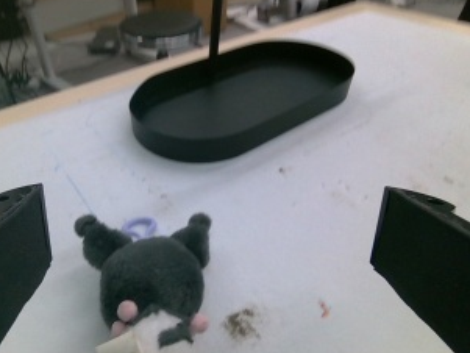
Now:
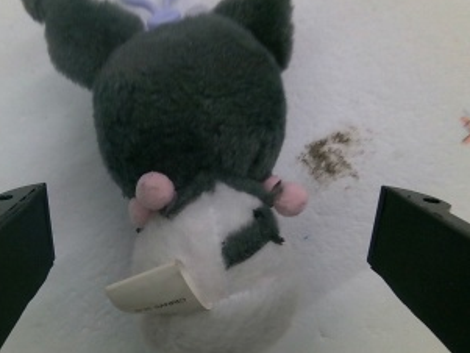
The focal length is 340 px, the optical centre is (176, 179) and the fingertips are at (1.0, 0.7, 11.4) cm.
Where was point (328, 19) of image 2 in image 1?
[237, 247]
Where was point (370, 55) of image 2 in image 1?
[262, 266]
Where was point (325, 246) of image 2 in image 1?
out of view
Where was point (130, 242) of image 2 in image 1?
out of view
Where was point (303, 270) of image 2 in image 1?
out of view
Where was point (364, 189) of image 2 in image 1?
[265, 345]
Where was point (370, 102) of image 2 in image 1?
[264, 291]
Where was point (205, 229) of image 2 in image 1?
[149, 332]
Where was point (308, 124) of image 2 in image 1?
[227, 304]
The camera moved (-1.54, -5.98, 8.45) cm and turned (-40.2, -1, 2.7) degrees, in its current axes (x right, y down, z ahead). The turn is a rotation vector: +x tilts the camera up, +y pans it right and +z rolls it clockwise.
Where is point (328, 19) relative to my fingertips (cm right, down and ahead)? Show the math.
Same point in image 1: (237, 247)
Lens distortion: small
Corrected for the turn = (237, 247) rotated by (40.2, 1, -2.7) degrees = (249, -13)
Disparity in x = 249 - 328 = -79 px
Pixels from centre = 249 - 176 = 73 px
Depth = (focal length * move right - pixels from centre * move ahead) / disparity = (340 * (-1.54) - 73 * 8.45) / (-79) = (-523.6 - 616.85) / (-79) = -1140.45 / (-79) = 14.4 cm
Right of the camera = (x - centre x) * depth / focal length = (328 - 176) * 14.4 / 340 = 6.4 cm
Down from the camera = (y - centre y) * depth / focal length = (19 - 179) * 14.4 / 340 = -6.8 cm
From the fingertips = (right, down, depth) - fingertips = (6.4, -6.8, 14.4) - (1.0, 0.7, 11.4) = (5.4, -7.5, 3.0) cm
If I closed now, would that point be between the fingertips? no
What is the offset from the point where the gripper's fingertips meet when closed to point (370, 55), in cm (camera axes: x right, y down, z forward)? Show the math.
Same point in image 1: (262, 266)
Lens distortion: small
Corrected for the turn = (262, 266) rotated by (40.2, 1, -2.7) degrees = (274, 9)
Disparity in x = 274 - 370 = -96 px
Pixels from centre = 274 - 176 = 98 px
Depth = (focal length * move right - pixels from centre * move ahead) / disparity = (340 * (-1.54) - 98 * 8.45) / (-96) = (-523.6 - 828.1) / (-96) = -1351.7 / (-96) = 14.1 cm
Right of the camera = (x - centre x) * depth / focal length = (370 - 176) * 14.1 / 340 = 8.0 cm
Down from the camera = (y - centre y) * depth / focal length = (55 - 179) * 14.1 / 340 = -5.1 cm
From the fingertips = (right, down, depth) - fingertips = (8.0, -5.1, 14.1) - (1.0, 0.7, 11.4) = (7.0, -5.8, 2.7) cm
If I closed now, would that point be between the fingertips? no
